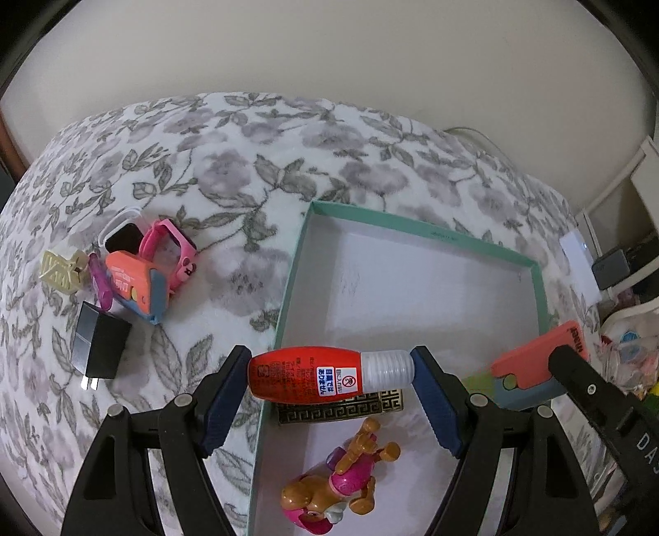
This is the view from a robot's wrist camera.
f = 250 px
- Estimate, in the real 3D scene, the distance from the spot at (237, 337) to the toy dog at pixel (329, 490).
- 11.9cm.
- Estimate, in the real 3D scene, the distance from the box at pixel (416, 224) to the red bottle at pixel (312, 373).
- 14.5cm.
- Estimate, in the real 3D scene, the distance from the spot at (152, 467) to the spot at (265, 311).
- 16.2cm.
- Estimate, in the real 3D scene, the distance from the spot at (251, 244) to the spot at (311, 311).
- 7.5cm.
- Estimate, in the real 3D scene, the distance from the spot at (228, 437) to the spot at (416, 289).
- 18.1cm.
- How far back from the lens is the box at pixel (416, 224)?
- 19.2cm.
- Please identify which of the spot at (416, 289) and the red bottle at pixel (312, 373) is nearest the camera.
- The red bottle at pixel (312, 373).
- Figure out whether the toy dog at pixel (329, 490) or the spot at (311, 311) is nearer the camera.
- The toy dog at pixel (329, 490).
